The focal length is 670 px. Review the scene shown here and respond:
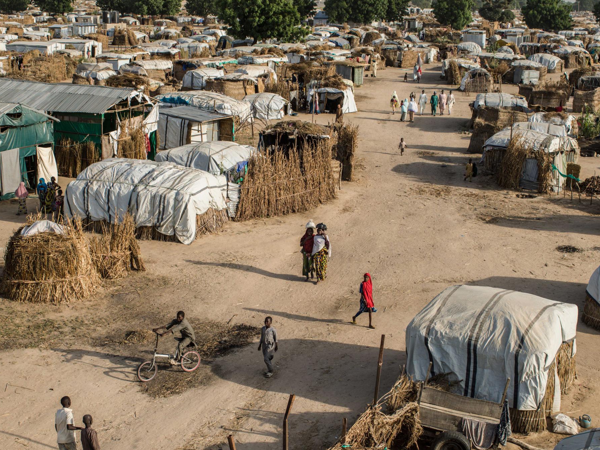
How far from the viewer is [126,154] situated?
75.8ft

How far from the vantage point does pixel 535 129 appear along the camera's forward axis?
1020 inches

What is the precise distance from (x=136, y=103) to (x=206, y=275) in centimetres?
1179

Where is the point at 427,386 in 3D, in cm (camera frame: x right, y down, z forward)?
(189, 239, 990)

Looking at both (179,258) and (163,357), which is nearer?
(163,357)

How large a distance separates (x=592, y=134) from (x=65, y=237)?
25042 mm

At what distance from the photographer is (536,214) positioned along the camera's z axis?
20846 mm

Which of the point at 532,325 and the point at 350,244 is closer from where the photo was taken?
the point at 532,325

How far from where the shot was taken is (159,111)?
26.3 meters

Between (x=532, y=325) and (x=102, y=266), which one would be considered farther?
(x=102, y=266)

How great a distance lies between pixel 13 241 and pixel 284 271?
606cm

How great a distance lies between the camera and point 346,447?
25.4ft

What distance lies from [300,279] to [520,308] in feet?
21.4

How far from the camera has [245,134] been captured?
29.9 m

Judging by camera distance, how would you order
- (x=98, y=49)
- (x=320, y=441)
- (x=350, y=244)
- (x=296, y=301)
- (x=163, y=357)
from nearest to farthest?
(x=320, y=441), (x=163, y=357), (x=296, y=301), (x=350, y=244), (x=98, y=49)

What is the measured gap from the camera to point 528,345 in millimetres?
9864

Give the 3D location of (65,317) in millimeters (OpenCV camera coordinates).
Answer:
(-4731, 1871, 13702)

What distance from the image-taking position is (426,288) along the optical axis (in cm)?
1535

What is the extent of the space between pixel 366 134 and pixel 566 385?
22581mm

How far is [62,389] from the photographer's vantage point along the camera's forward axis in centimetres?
1104

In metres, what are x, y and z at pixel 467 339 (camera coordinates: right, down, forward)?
(2.55, 1.74, 10.18)

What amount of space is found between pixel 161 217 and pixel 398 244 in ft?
20.9

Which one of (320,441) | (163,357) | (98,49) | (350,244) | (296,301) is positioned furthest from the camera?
(98,49)
